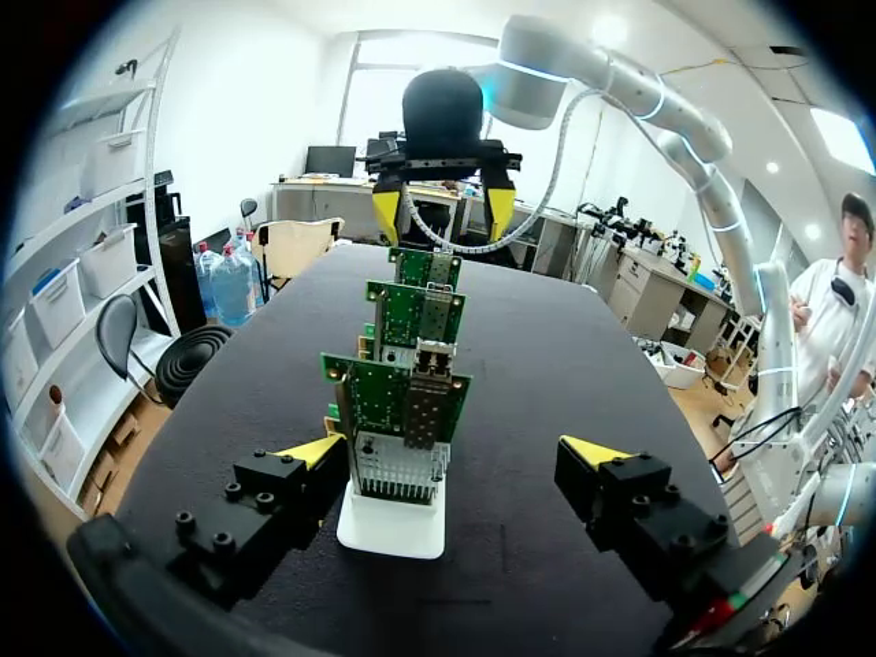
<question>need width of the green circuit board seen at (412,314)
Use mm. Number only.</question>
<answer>53</answer>
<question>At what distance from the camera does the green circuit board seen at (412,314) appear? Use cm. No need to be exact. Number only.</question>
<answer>19</answer>
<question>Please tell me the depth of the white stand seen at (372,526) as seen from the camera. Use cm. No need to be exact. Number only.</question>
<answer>17</answer>
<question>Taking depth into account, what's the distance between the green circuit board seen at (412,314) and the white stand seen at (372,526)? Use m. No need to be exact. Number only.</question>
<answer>0.16</answer>
